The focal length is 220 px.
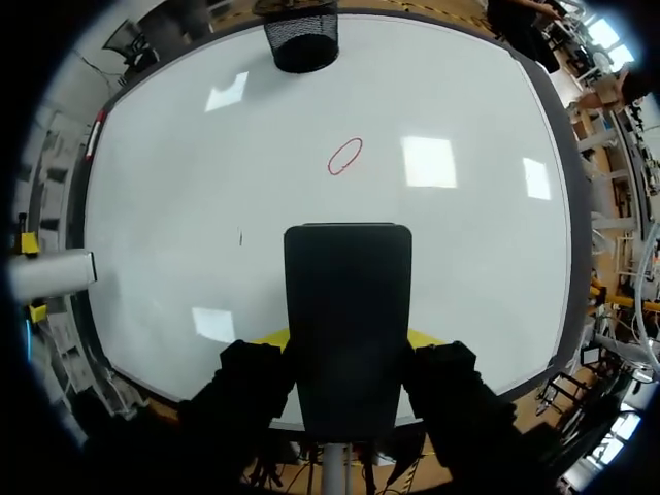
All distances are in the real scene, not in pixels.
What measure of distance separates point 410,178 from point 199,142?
240 mm

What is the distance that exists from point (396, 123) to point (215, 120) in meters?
0.208

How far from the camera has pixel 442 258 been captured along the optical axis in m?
0.196

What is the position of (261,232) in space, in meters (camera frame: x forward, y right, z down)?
(0.194, -0.077, -0.015)

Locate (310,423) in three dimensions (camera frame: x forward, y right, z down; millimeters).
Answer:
(85, -17, 91)

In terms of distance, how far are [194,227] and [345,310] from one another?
202 mm

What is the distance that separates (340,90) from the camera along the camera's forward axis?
0.191m

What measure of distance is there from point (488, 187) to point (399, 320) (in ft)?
0.662

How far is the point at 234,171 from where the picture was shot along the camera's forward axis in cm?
19.2

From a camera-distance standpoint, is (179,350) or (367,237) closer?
(367,237)

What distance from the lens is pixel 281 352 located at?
0.080m

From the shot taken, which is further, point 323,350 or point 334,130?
point 334,130

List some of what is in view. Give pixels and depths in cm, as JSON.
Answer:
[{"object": "eraser", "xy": [347, 309], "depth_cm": 8.2}]

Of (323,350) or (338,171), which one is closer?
(323,350)

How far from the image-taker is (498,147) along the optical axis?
0.193m

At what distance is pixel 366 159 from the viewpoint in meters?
0.193

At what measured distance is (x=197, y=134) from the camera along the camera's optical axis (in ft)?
0.625

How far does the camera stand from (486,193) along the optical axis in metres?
0.195
